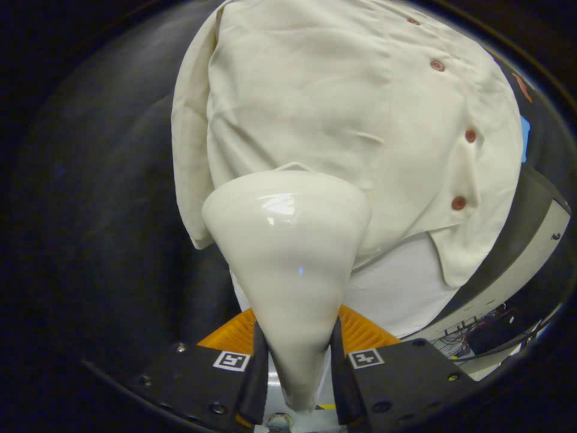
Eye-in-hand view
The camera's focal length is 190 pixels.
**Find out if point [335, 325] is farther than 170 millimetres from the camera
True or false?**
false

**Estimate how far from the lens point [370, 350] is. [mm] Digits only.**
58

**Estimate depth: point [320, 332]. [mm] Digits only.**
86

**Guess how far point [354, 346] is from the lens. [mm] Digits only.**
70

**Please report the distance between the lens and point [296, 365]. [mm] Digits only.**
81

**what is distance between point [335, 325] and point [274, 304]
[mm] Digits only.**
40

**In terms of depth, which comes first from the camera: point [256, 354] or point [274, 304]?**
point [256, 354]

